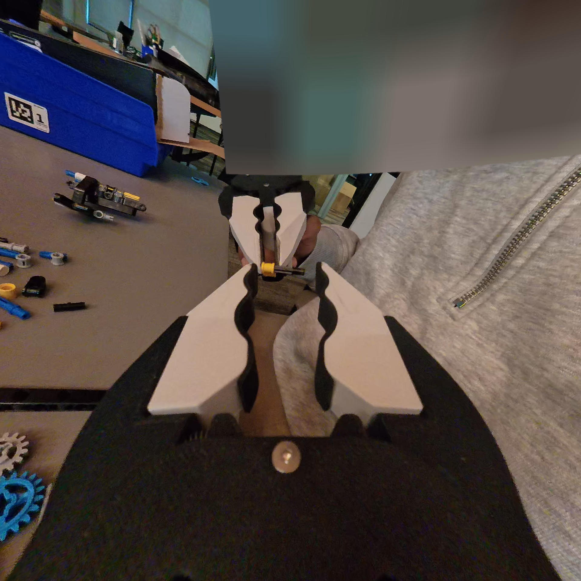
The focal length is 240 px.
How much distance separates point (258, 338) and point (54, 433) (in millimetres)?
142

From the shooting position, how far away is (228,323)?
90 millimetres

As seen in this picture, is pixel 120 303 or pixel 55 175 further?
pixel 55 175

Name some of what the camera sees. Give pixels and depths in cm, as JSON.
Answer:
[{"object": "short black axle", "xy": [290, 271], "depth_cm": 15.9}, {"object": "partly built black assembly", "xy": [97, 198], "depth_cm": 26.0}, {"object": "blue bin", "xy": [78, 103], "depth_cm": 31.5}, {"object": "connector", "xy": [268, 269], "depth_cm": 15.4}, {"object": "grey table", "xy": [141, 314], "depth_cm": 18.8}]

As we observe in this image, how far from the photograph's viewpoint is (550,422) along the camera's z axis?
0.11m

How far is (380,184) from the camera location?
2.14m

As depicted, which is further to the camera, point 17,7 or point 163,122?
point 17,7

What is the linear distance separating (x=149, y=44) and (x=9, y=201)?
8.282 ft

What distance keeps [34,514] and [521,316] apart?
0.24 metres

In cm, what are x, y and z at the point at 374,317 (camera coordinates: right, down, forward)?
(3.2, 1.0, 9.4)

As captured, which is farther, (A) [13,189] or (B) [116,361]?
(A) [13,189]

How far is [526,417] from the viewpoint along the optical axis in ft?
0.39

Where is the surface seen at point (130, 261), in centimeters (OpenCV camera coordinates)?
(-15.0, -2.7, 22.8)

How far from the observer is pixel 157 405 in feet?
0.21

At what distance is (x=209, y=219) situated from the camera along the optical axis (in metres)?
0.38

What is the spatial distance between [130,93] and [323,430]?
1.631 ft

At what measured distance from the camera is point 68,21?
14.536 feet

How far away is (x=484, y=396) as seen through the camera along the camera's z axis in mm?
133
